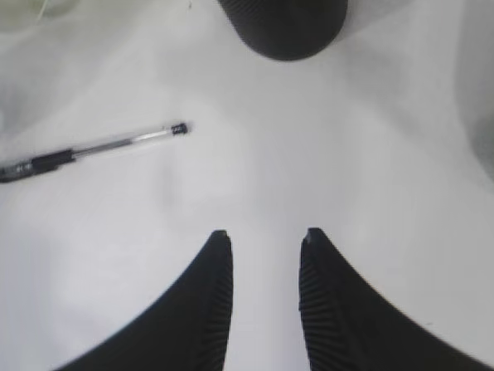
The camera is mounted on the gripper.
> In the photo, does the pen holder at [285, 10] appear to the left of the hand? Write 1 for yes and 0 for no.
0
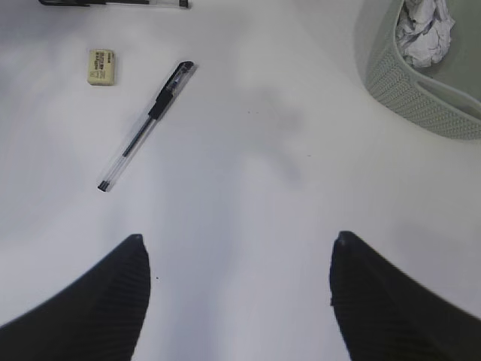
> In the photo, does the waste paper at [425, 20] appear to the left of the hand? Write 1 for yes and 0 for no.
0
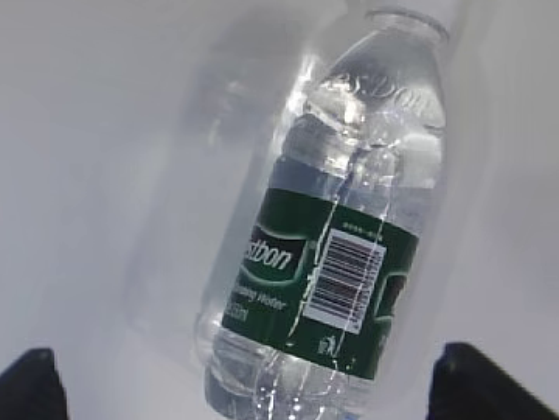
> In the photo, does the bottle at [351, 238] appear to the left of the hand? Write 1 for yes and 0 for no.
0
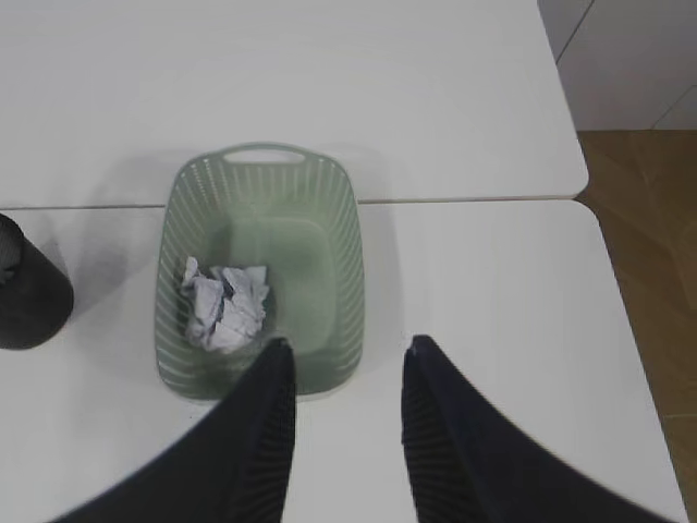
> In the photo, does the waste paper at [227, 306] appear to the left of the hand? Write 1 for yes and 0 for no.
1
